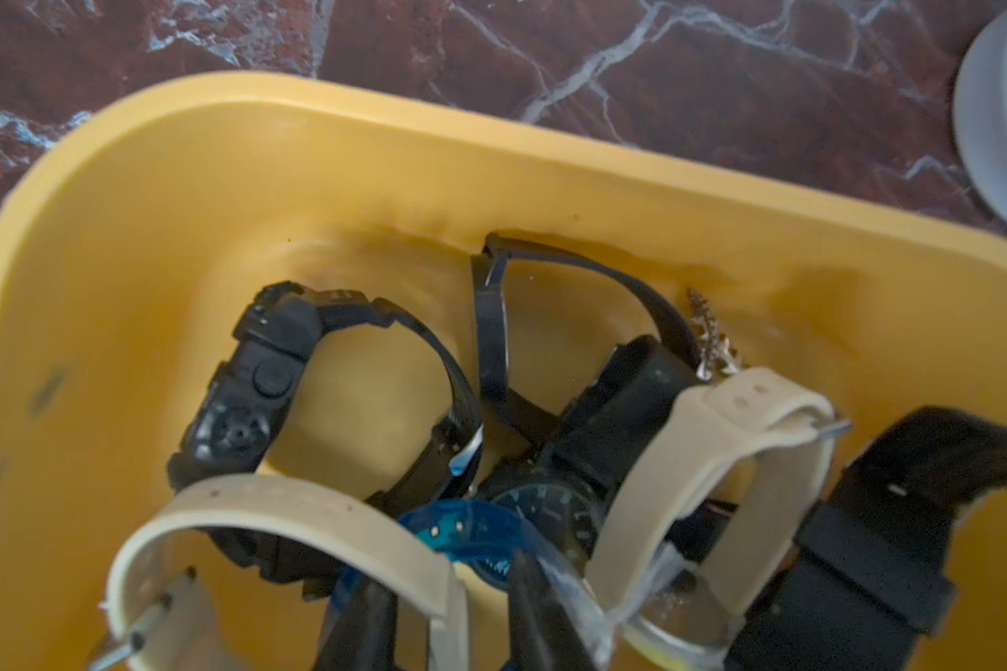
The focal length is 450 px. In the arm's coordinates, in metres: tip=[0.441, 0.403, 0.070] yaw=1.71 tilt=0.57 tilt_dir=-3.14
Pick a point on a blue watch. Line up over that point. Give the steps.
Blue watch: pixel (449, 528)
Where the gripper would land: (453, 570)
Offset right in the image ~ 0.000 m
Offset up in the image ~ 0.003 m
Image right, in the arm's axes = (cos(yaw), sin(yaw)) = (cos(1.71), sin(1.71)) = (-0.139, 0.990)
Image up, in the arm's axes = (-sin(yaw), cos(yaw)) = (-0.990, -0.139)
Move = offset right * image right + offset up * image up = 0.000 * (-0.139, 0.990) + 0.003 * (-0.990, -0.139) = (-0.003, 0.000) m
New position = tip + move = (0.441, 0.403) + (-0.003, 0.000) = (0.438, 0.403) m
Distance to move = sqrt((-0.003)**2 + 0.000**2) = 0.003 m
Lined up before the move (within 0.02 m)? 0.003 < 0.02, so yes
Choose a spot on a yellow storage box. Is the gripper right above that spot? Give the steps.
Yellow storage box: pixel (108, 262)
Where the gripper would land: (453, 570)
Offset right in the image ~ -0.075 m
Offset up in the image ~ 0.061 m
Image right, in the arm's axes = (cos(yaw), sin(yaw)) = (cos(1.71), sin(1.71)) = (-0.139, 0.990)
Image up, in the arm's axes = (-sin(yaw), cos(yaw)) = (-0.990, -0.139)
Move = offset right * image right + offset up * image up = -0.075 * (-0.139, 0.990) + 0.061 * (-0.990, -0.139) = (-0.050, -0.083) m
New position = tip + move = (0.441, 0.403) + (-0.050, -0.083) = (0.391, 0.320) m
Distance to move = sqrt((-0.050)**2 + (-0.083)**2) = 0.097 m
Lined up (within 0.02 m)? 0.097 >= 0.02, so no
